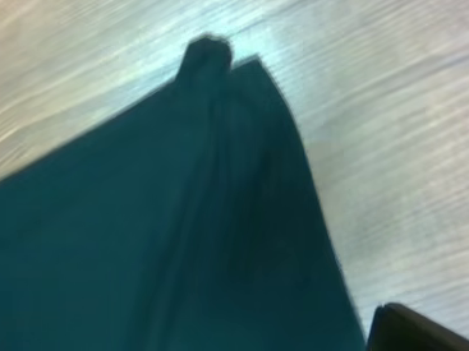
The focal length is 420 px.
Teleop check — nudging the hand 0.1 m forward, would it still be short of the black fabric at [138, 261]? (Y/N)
Y
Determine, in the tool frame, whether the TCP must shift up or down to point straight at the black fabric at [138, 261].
down
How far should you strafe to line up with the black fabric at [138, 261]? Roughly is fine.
0.03 m to the left
